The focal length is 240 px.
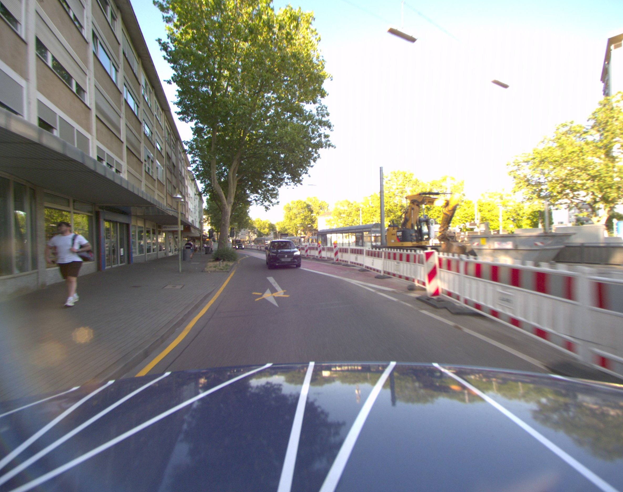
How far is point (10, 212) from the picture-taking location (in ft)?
19.7

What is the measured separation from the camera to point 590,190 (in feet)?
88.9

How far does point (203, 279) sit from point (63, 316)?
5566mm

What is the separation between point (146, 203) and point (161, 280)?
3253 millimetres

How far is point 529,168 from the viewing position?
1193 inches

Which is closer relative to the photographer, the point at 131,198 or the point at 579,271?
the point at 131,198

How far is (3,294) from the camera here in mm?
5692

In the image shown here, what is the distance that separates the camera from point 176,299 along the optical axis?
6.89 meters

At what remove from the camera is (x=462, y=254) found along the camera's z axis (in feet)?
45.5

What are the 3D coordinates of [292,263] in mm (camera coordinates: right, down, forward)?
(-1020, 967, 12977)

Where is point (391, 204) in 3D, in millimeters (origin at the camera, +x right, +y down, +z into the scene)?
(18712, -9806, 55975)

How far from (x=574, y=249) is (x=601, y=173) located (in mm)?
26215

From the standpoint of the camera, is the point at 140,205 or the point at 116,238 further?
the point at 116,238

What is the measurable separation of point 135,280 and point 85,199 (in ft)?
11.2

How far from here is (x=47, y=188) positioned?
21.9 feet

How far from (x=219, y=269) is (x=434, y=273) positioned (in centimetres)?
1168

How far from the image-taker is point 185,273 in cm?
1251

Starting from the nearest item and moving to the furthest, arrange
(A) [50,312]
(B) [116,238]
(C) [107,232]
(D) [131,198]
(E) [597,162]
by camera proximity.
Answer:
1. (A) [50,312]
2. (D) [131,198]
3. (C) [107,232]
4. (B) [116,238]
5. (E) [597,162]

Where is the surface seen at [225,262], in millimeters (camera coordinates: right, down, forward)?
(-6225, 1153, 17310)

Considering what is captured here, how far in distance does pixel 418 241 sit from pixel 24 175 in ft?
57.9

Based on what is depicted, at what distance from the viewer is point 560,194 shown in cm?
3183

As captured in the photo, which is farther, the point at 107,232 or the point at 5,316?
the point at 107,232

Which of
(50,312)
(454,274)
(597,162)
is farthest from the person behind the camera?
(597,162)
